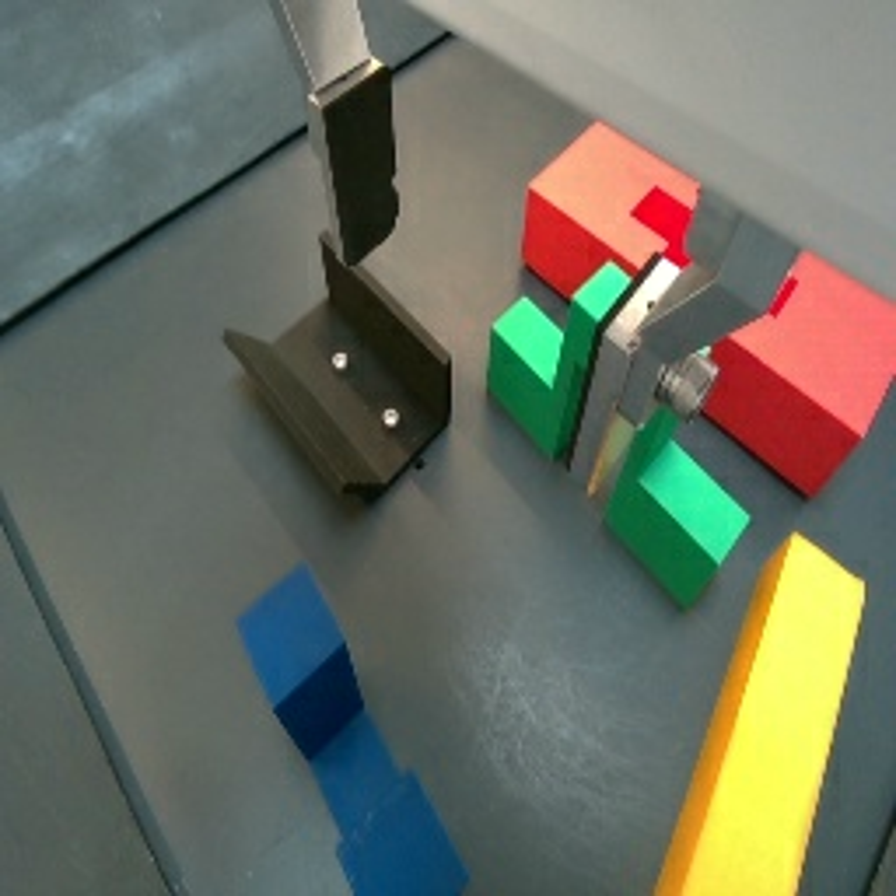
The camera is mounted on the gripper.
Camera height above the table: 29.0 centimeters
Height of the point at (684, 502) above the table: 4.4 centimeters
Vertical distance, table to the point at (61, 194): 3.5 centimeters
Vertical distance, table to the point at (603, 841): 0.0 centimeters
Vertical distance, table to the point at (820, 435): 4.1 centimeters
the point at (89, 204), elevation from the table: 2.6 centimeters
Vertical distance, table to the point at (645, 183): 5.3 centimeters
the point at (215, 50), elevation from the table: 5.3 centimeters
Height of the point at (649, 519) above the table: 2.8 centimeters
